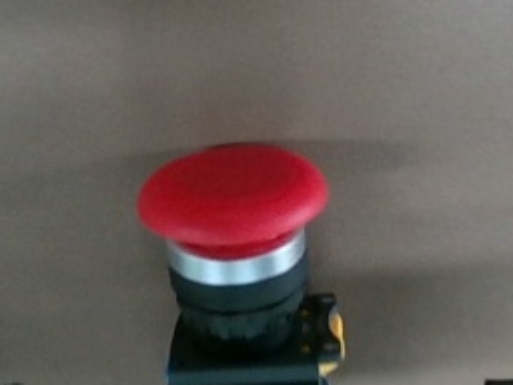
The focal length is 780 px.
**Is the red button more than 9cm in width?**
nope

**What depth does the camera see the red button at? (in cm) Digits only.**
16.1

